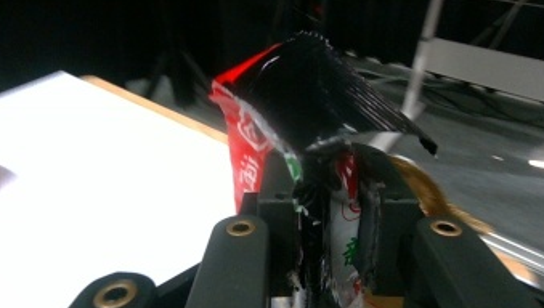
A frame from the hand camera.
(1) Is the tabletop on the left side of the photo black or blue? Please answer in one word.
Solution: White.
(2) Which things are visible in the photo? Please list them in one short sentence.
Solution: The photo shows a dark gripper holding crumpled shiny packaging, a white tabletop with a wood-coloured edge, a pale metal frame and a grey floor.
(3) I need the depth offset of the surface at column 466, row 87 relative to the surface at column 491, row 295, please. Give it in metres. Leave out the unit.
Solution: 1.83
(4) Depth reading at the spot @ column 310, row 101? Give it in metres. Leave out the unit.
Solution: 0.09
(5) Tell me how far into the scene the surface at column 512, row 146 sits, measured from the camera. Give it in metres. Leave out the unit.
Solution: 1.50
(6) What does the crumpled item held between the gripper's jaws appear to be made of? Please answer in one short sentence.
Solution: It appears to be made of thin, shiny plastic packaging film.
